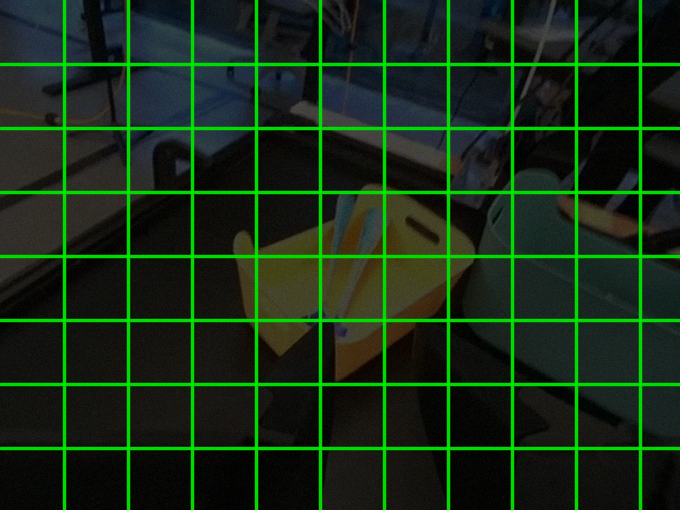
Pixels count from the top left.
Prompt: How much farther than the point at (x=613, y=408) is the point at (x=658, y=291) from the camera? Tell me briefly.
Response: 89 millimetres behind.

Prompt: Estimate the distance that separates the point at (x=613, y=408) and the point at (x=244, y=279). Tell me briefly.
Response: 333 millimetres or so.

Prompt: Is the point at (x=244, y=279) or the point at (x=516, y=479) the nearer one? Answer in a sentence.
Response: Pretty sure it's the point at (x=516, y=479).

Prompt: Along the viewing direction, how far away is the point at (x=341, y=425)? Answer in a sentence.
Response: The point at (x=341, y=425) sits about 344 millimetres away.

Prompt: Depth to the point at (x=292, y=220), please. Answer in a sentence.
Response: The camera is 540 millimetres from the point at (x=292, y=220).

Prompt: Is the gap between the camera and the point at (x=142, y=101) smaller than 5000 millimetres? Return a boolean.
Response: True

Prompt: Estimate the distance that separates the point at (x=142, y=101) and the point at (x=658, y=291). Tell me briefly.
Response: About 2643 millimetres apart.

